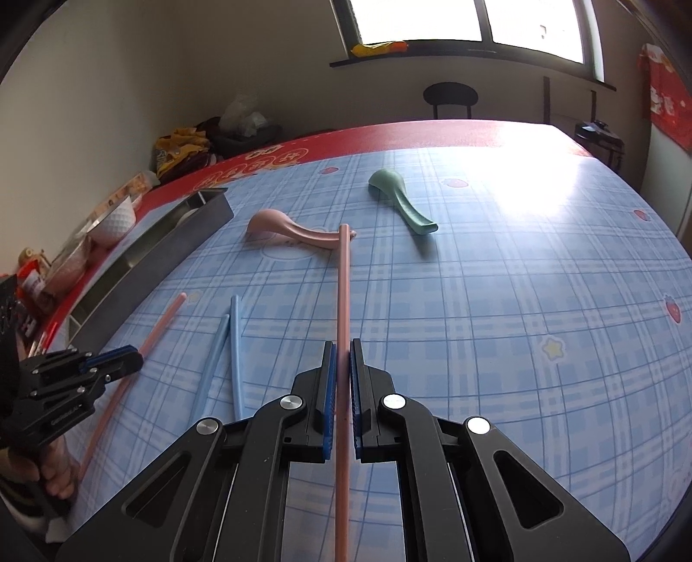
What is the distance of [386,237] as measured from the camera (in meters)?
0.219

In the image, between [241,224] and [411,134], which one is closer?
[241,224]

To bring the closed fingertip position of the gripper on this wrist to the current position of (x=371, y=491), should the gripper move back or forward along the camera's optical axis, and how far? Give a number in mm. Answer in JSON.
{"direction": "back", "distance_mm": 34}

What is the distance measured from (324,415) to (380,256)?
5.83 inches

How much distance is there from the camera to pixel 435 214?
22.7 cm

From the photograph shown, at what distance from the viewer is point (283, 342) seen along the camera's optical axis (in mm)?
168

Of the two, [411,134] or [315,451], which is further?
[411,134]

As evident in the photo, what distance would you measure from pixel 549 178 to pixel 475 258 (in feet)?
0.671

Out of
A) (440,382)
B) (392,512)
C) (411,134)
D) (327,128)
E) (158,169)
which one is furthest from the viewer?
(327,128)

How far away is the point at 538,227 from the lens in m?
0.186

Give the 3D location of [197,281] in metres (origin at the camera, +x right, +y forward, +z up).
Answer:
(-0.146, 0.243, 0.006)

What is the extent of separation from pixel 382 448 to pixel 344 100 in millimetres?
1336

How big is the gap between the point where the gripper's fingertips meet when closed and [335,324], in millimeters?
42

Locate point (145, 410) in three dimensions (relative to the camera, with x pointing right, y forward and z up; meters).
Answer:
(-0.151, 0.148, -0.095)

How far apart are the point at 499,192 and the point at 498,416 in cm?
22.7

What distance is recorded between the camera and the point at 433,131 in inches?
16.20

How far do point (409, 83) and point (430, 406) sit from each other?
129.3 cm

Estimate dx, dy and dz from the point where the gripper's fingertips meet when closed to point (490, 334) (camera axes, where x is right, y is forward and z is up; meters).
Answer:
(0.085, 0.007, 0.009)

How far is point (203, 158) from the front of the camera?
832 mm

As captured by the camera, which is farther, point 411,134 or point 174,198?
point 174,198

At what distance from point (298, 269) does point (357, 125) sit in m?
1.179

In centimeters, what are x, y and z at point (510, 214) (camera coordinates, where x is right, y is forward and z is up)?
(15.7, 20.5, 6.8)

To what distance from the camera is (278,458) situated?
0.183 feet

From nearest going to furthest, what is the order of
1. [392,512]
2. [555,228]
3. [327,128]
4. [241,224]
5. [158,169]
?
[392,512] → [555,228] → [241,224] → [158,169] → [327,128]

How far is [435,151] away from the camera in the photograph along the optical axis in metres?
0.336

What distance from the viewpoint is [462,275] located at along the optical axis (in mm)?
172

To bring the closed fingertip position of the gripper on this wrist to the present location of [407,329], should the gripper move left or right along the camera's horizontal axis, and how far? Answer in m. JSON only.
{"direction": "right", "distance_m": 0.038}
